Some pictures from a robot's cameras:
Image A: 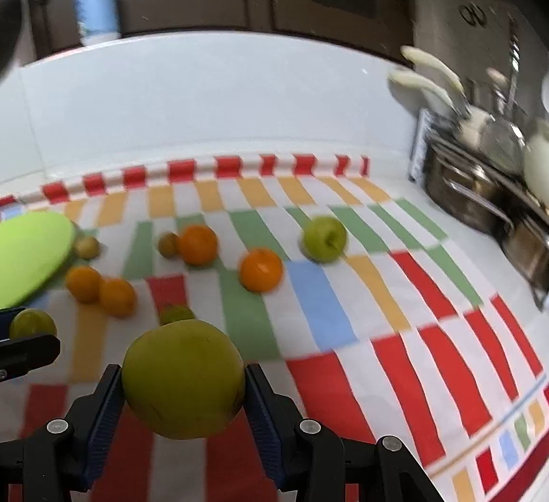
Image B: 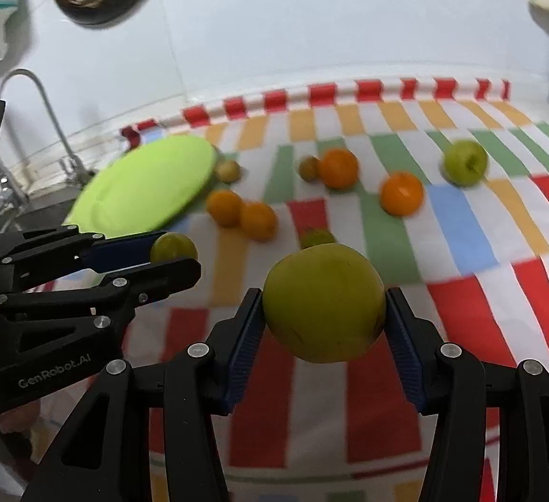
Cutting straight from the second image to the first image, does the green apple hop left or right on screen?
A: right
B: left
B: left

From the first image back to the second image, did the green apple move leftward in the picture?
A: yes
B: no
B: no

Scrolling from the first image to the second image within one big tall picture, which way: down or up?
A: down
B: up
A: down

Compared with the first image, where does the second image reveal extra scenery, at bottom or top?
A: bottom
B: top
A: bottom

